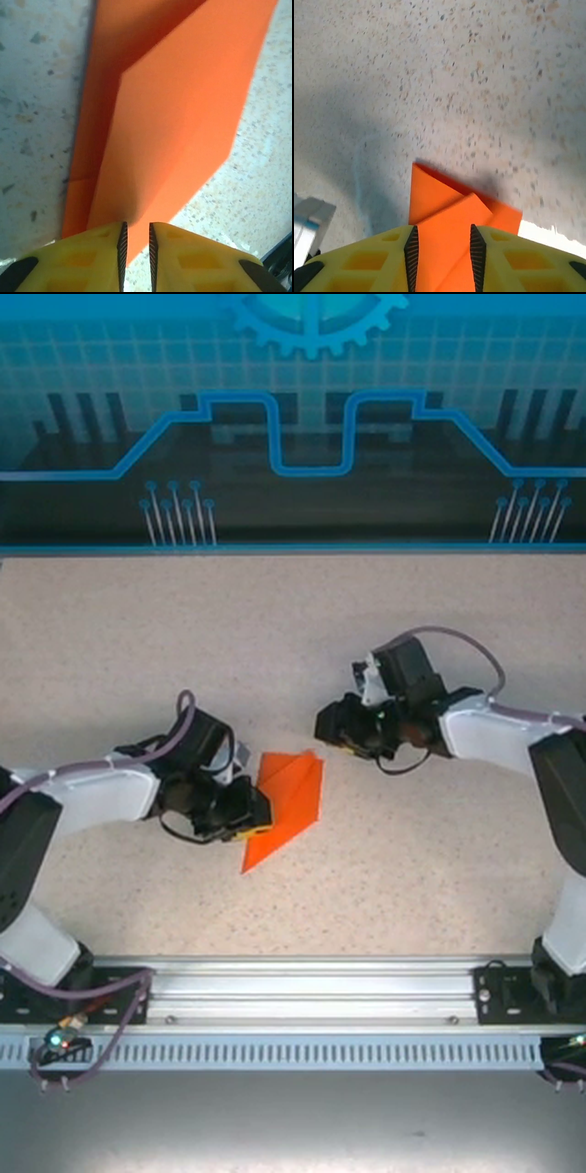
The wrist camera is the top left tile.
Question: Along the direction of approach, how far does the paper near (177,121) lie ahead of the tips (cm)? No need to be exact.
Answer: about 2 cm

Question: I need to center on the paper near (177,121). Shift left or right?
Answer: right

